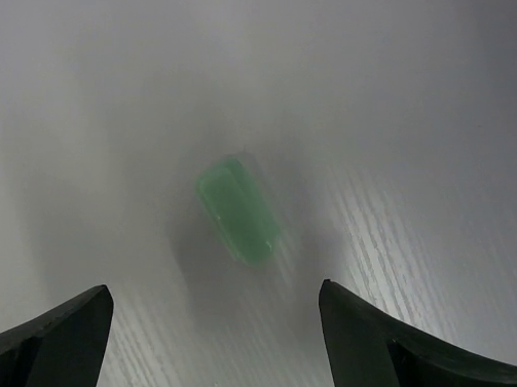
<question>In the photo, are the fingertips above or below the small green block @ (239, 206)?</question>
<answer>below</answer>
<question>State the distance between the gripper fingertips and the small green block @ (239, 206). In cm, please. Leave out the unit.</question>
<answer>3.7</answer>
